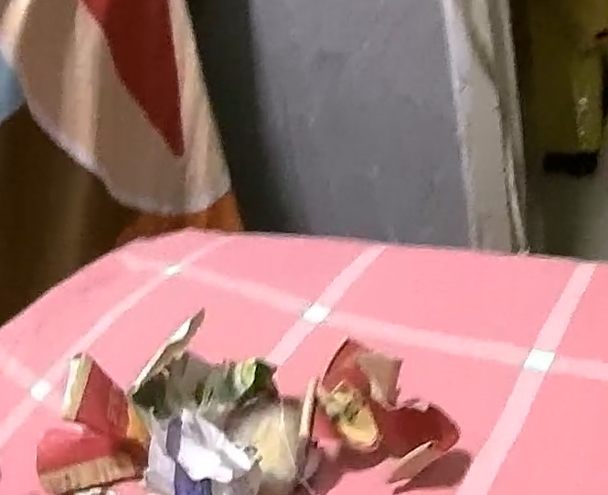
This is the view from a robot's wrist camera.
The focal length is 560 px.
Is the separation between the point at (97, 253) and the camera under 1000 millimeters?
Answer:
Yes.
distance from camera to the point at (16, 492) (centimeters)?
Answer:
It's about 21 centimeters away.
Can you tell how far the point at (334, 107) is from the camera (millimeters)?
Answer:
622 millimeters or so.
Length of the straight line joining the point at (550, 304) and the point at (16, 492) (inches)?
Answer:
Looks like 10 inches.
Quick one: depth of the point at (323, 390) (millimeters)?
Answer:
That's 189 millimeters.
